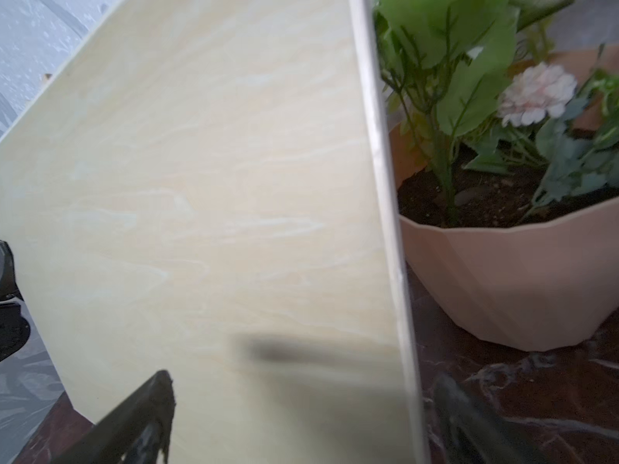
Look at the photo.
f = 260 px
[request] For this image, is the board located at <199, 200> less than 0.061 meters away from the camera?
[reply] No
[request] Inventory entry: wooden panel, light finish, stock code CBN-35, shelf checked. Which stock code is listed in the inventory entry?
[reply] CBN-35
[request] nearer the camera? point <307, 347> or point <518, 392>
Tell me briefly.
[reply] Out of point <307, 347> and point <518, 392>, closest to the camera is point <307, 347>.
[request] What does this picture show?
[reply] A pale wooden board is held up close to the camera, with a potted plant beside it on a dark marbled surface.
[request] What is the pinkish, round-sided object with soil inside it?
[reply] It is a plant pot.
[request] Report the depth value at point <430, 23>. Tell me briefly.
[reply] Measured from the camera, point <430, 23> is 0.147 meters away.
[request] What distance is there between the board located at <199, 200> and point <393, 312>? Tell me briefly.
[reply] distance from the board located at <199, 200> to point <393, 312> is roughly 0.084 meters
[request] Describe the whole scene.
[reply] A light, wood-grained panel tilts across much of the view, with dark gripper fingers blurred near the bottom edge. To the right, a pinkish pot holds green leaves and a pale pink flower. The surface below is dark reddish-brown with pale veins, and a light patterned backdrop is behind.
